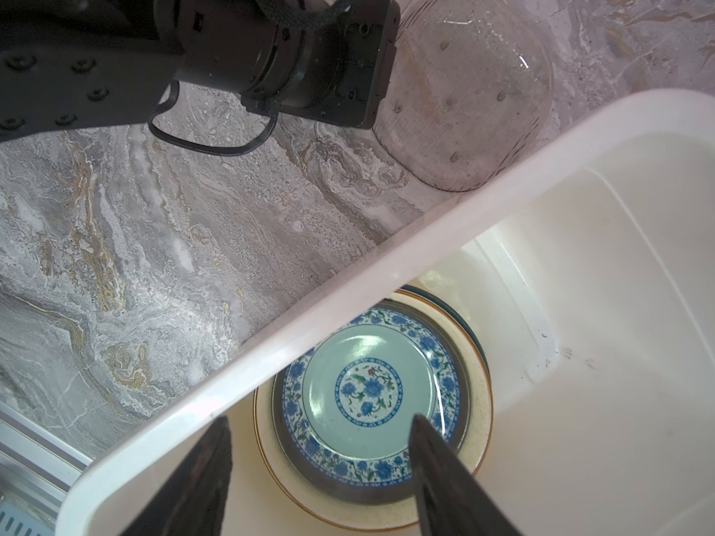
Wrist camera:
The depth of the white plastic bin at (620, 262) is 19.0 cm.
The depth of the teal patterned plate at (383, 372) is 25.6 cm.
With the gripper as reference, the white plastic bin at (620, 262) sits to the right.
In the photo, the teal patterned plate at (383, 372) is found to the right of the gripper.
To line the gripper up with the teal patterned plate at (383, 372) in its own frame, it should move 5.3 cm to the right and 10.6 cm down.
